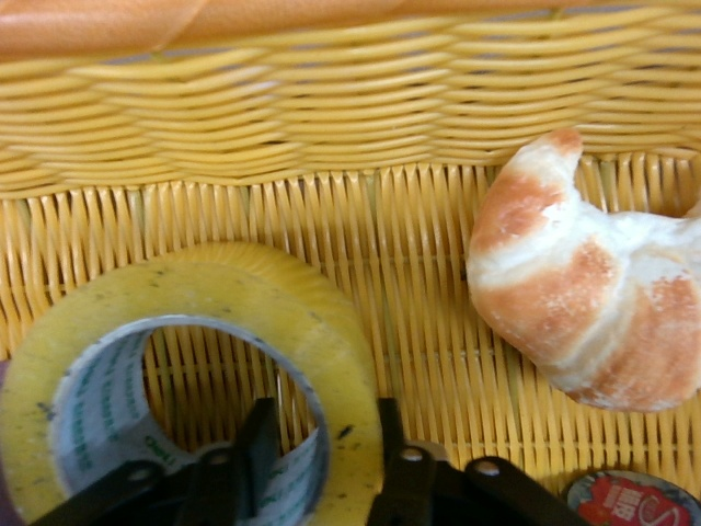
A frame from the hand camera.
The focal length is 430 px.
Query: Is the croissant near (581, 297) further away from the camera than the point at (313, 459)?
Result: No.
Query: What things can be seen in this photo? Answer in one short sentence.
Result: A roll of yellow tape, a croissant, part of a round red object with a dark rim, and black gripper fingers are visible in a woven yellow basket.
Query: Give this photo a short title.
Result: Tape and Croissant in a Wicker Basket
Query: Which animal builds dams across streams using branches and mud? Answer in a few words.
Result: The beaver
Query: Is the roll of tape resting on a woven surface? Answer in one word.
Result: Yes
